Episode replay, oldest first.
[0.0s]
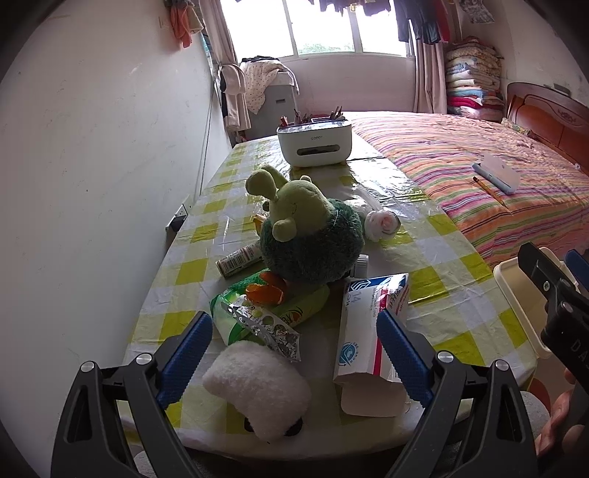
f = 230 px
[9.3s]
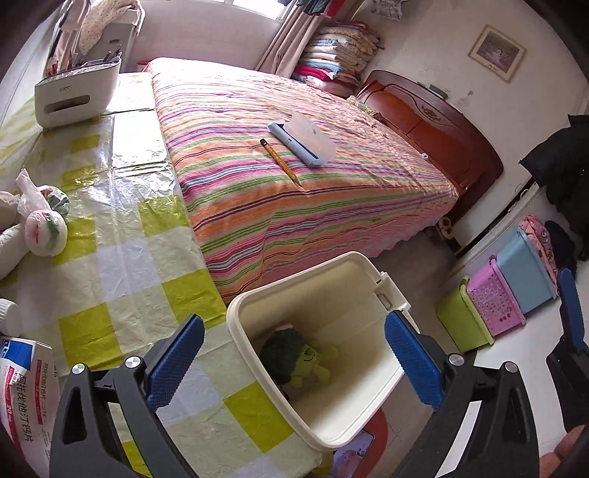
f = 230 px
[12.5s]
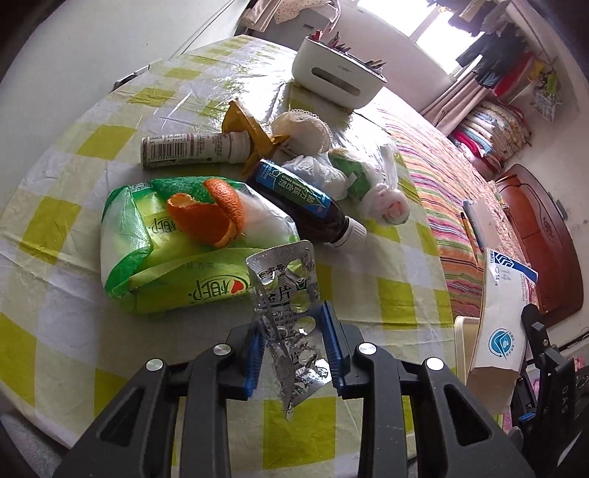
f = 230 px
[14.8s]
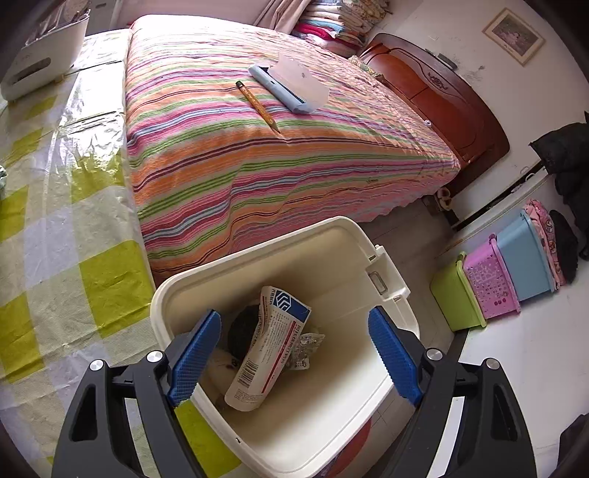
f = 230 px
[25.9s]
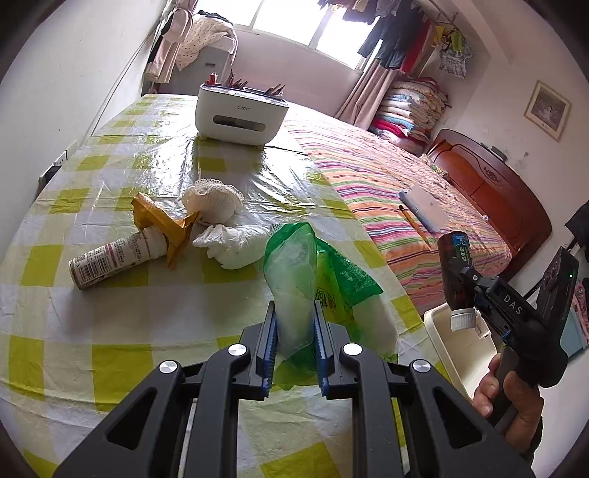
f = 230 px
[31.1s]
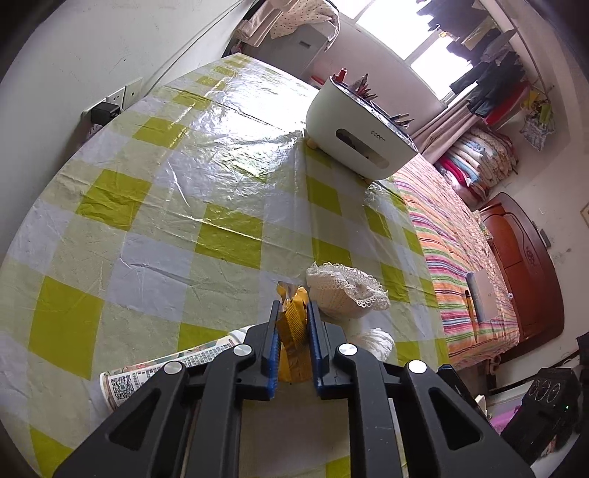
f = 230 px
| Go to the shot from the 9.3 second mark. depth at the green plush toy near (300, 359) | 0.337 m |
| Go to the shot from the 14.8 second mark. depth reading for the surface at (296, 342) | 0.276 m |
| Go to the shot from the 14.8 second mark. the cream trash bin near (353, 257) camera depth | 0.251 m |
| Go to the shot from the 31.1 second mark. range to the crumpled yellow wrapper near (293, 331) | 0.108 m |
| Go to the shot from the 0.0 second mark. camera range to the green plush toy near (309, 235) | 0.203 m |
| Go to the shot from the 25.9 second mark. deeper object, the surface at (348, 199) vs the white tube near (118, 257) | The surface at (348, 199) |
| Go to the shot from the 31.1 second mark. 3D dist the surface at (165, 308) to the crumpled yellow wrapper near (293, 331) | 0.089 m |
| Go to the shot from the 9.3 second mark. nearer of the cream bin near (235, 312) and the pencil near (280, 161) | The cream bin |
